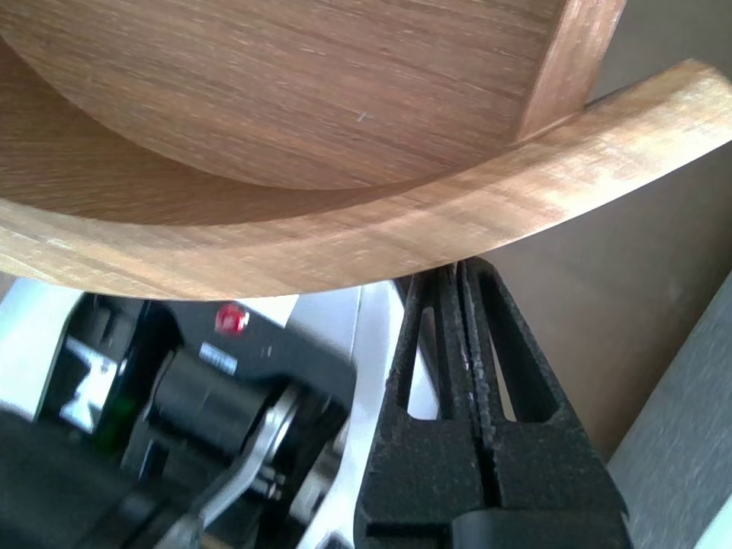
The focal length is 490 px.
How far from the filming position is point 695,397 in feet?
1.598

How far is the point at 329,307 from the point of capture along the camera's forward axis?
499mm

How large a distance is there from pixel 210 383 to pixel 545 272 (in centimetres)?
47.8

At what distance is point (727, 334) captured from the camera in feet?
1.566

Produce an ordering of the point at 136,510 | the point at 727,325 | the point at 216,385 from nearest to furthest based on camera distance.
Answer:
the point at 136,510 → the point at 727,325 → the point at 216,385

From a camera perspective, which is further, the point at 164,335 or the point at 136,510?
the point at 164,335

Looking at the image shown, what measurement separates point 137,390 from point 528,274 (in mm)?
548

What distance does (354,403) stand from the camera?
20.13 inches

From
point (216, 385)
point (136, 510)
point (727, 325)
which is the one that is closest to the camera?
point (136, 510)

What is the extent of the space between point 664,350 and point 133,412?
72.5 centimetres

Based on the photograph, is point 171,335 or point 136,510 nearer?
point 136,510

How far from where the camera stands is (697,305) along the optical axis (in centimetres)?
65.0

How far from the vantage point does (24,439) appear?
0.342 m

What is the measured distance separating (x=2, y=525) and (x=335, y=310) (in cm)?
29.0

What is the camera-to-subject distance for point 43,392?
580 mm

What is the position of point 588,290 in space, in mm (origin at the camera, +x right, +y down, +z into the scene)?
(323, 23, 692)

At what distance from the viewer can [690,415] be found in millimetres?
478

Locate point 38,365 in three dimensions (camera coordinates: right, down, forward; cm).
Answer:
(-36.4, 10.2, 57.2)

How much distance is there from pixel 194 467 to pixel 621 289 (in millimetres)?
614

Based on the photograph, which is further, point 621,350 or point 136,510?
point 621,350

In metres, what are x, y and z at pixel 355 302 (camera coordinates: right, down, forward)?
(-0.010, 0.027, 0.491)

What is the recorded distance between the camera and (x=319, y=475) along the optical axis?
625 mm

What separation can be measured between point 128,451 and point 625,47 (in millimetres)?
818
